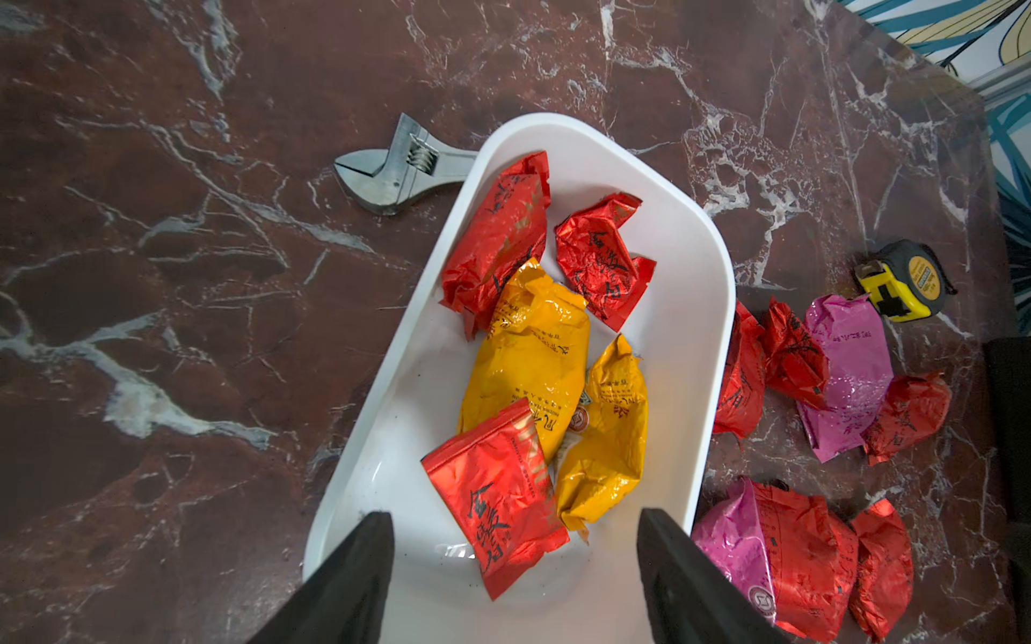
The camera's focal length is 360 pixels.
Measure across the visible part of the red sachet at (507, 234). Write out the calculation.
Real size: about 9.0 cm
Opposite edges: (457, 312), (548, 172)
Apparent size = sqrt((548 - 457)^2 + (312 - 172)^2) = 167 px
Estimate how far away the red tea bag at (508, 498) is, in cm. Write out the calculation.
Real size: about 4.9 cm
Opposite edges: (459, 524), (549, 478)
Apparent size = sqrt((549 - 459)^2 + (524 - 478)^2) = 101 px
Depth = focal length * real size / apparent size = 360 * 4.9 / 101 = 17.5 cm
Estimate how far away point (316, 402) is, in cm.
18.6
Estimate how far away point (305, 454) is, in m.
0.18
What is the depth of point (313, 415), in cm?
18.5
